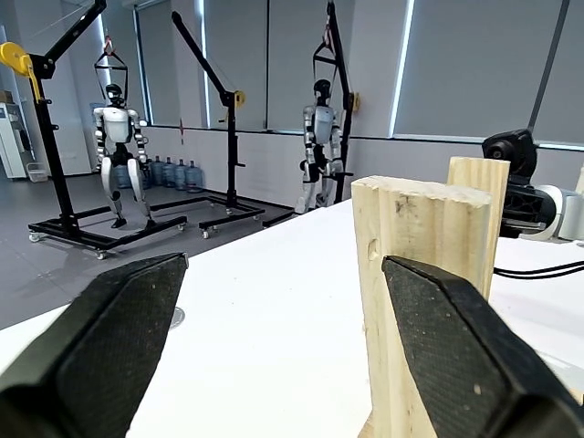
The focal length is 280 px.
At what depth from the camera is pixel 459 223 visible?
0.09 m

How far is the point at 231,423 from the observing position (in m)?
0.25

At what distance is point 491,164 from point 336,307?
0.29m

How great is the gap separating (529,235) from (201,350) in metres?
0.39

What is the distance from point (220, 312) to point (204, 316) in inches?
0.87

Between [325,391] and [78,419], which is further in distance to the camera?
[325,391]

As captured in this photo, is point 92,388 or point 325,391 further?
point 325,391

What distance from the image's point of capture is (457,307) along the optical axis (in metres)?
0.06

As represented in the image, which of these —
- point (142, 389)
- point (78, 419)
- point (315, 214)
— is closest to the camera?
point (78, 419)

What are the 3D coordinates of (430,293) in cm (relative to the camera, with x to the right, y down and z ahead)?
(3.5, 1.4, 7.0)

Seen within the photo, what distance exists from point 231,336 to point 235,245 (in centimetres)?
28.5

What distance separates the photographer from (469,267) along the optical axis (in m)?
0.10

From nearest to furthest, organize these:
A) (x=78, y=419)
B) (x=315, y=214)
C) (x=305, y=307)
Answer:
(x=78, y=419)
(x=305, y=307)
(x=315, y=214)

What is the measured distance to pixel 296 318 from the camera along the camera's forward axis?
1.307 feet

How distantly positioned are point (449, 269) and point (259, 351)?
0.28m

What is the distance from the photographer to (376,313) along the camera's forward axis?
0.448 ft

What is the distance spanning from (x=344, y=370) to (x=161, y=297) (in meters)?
0.29

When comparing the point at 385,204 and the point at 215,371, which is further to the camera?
the point at 215,371

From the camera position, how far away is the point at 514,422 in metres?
0.05

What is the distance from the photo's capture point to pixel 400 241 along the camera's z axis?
10.5 centimetres

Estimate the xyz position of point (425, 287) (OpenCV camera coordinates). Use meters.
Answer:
(0.035, 0.013, 0.073)

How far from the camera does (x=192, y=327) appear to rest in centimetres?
37.1

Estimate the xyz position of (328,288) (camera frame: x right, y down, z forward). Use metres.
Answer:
(0.064, 0.085, 0.476)
